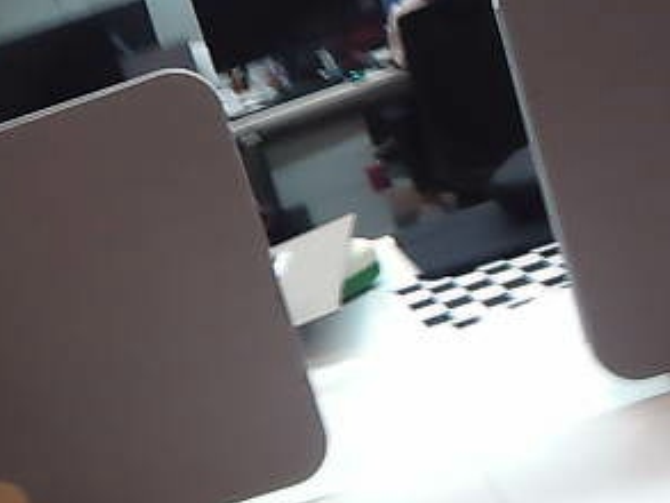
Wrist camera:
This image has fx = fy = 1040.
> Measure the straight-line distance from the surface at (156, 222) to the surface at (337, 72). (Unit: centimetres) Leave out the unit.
413.9
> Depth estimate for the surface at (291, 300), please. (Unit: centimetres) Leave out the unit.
123.7
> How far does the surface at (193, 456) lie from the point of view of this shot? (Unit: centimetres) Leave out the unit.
77.6
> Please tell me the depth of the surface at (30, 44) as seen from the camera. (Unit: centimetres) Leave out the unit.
408.0
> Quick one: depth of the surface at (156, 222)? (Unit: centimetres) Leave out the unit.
73.2
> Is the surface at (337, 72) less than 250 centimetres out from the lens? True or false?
false
